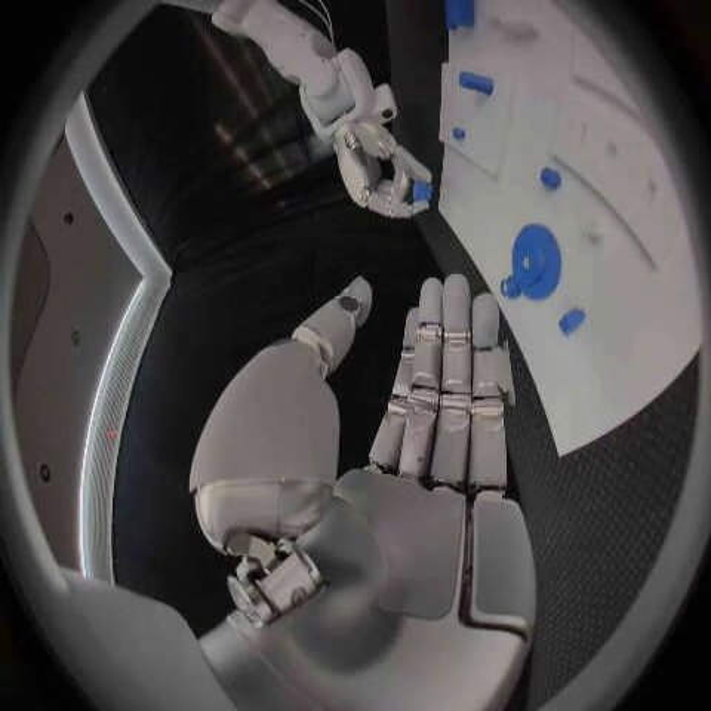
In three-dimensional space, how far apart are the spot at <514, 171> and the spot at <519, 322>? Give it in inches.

The vector from the spot at <514, 171> to the spot at <519, 322> has a length of 5.5 inches.

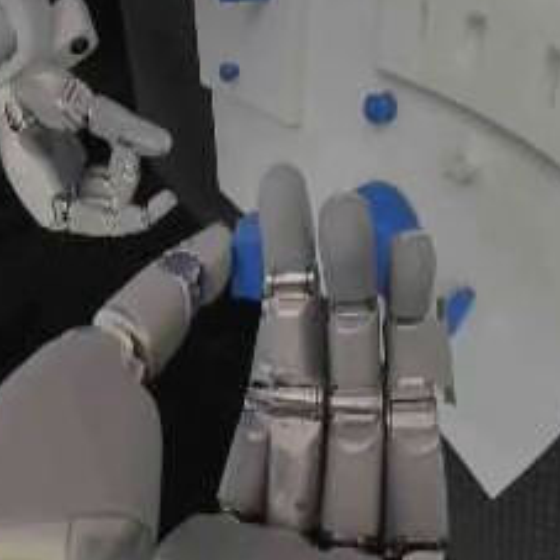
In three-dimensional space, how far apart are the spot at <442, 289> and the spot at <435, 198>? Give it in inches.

The vector from the spot at <442, 289> to the spot at <435, 198> has a length of 1.8 inches.

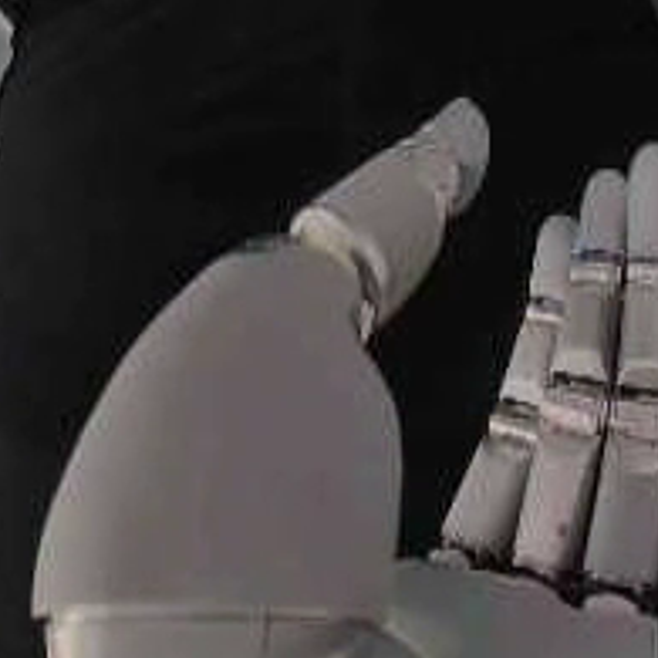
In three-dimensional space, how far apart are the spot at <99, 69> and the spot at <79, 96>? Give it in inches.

The vector from the spot at <99, 69> to the spot at <79, 96> has a length of 3.1 inches.

